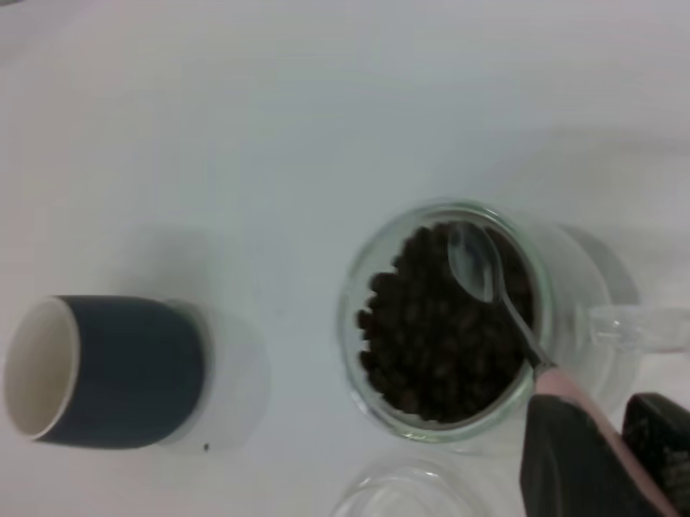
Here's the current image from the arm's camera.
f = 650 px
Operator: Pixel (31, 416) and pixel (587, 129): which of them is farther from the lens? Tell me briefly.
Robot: Measured from the camera, the farther of pixel (31, 416) and pixel (587, 129) is pixel (31, 416).
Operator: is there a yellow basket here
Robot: no
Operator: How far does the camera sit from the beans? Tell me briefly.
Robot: In camera coordinates, the beans has a depth of 243 millimetres.
